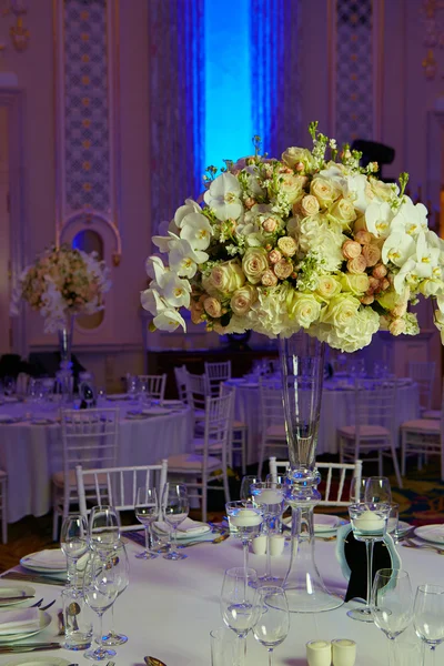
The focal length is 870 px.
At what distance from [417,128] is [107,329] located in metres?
4.93

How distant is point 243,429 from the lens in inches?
297

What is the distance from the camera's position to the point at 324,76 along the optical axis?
1137cm

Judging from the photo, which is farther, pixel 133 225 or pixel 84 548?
pixel 133 225

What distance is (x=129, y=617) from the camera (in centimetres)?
208

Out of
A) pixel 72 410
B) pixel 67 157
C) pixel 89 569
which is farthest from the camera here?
pixel 67 157

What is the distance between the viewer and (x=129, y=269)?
10570 mm

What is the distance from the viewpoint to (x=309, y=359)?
2.15 meters

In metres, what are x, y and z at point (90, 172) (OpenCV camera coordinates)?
(-1.58, -1.92, 10.43)

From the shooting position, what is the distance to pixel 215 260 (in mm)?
2102

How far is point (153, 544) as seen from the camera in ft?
8.53

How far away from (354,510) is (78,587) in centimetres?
73

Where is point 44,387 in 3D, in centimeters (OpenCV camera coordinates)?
(-127, 40, 626)

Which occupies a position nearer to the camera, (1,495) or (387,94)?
(1,495)

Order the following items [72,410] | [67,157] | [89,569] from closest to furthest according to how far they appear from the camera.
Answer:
[89,569]
[72,410]
[67,157]

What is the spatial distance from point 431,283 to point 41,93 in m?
8.99

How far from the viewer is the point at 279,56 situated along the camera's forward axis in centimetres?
1113

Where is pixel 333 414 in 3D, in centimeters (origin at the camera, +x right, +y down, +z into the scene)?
(95, 69, 741)

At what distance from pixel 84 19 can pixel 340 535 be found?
9431 mm

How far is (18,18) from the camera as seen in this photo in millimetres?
10070

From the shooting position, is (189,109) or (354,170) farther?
(189,109)

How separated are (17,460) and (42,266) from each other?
1.35 meters

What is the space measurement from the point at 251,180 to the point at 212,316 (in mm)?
339
